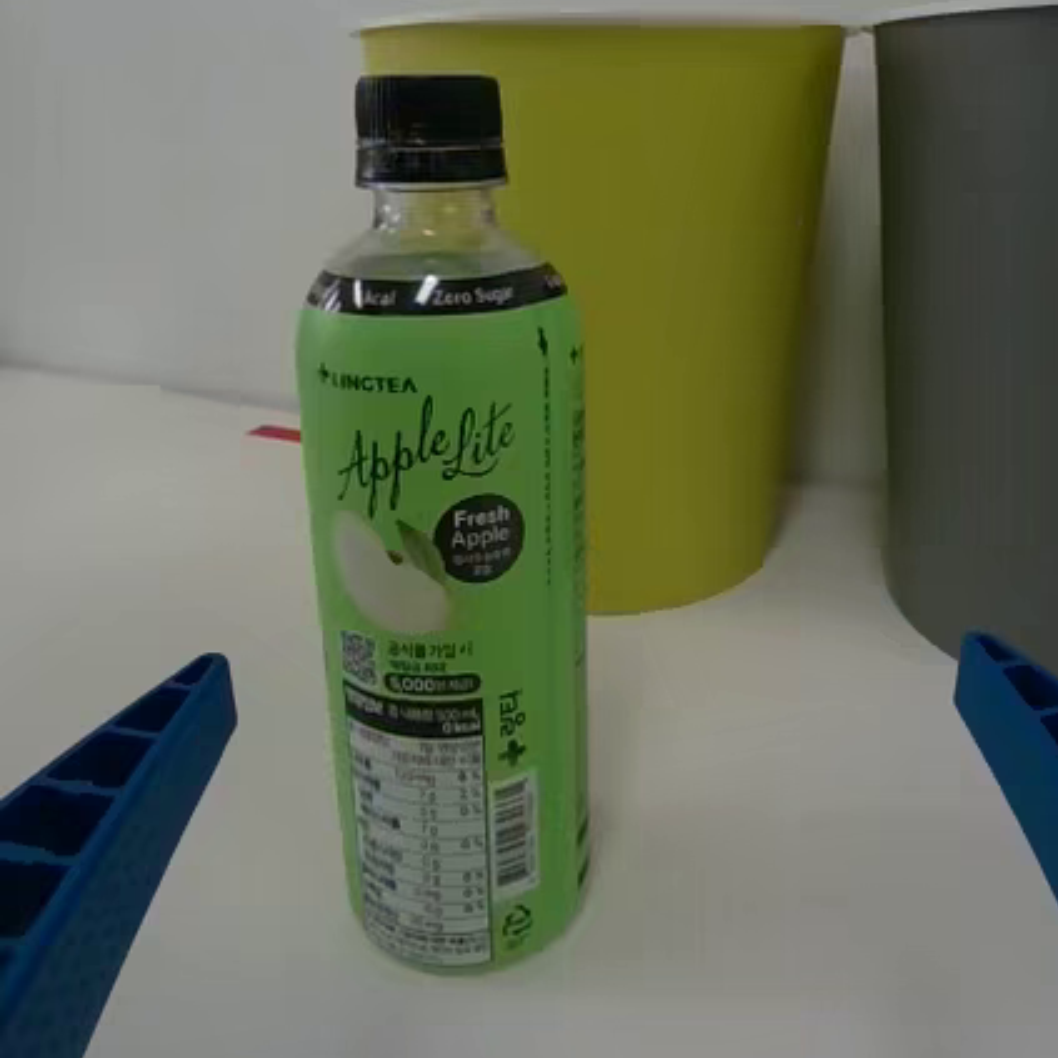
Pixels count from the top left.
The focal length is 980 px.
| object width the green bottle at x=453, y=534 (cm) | 5.8 |
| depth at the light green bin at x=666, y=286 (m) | 0.350 |
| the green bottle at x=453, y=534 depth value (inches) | 7.8 |
